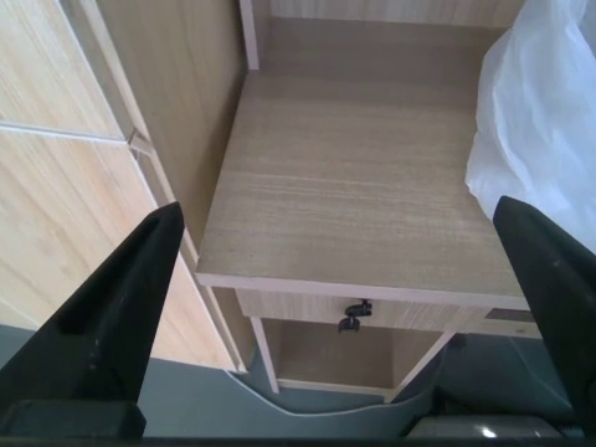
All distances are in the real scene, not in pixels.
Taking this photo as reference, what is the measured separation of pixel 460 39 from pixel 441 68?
9.0 centimetres

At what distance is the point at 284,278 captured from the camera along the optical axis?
1.253 ft

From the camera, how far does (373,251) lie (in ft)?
1.317

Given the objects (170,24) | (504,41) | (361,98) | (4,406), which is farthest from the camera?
(361,98)

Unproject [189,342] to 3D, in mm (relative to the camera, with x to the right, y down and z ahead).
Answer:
(-225, 246, 820)

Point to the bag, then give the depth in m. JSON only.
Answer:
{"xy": [559, 148], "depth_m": 0.363}

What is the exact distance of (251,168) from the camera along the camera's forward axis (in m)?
0.460

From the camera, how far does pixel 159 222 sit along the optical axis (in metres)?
0.116

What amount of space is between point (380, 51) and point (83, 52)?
0.449 m

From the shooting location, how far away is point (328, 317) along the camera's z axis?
45.8 cm

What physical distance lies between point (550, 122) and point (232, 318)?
23.38 inches

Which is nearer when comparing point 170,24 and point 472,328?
point 170,24

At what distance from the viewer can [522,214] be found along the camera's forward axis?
0.117m

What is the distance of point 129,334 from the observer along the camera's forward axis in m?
0.090

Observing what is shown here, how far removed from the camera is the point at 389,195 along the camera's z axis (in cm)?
44.1

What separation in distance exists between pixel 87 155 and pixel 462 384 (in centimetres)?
98.8

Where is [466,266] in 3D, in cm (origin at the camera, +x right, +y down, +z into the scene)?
(16.6, 4.3, 39.3)

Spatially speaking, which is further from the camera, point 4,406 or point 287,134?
point 287,134
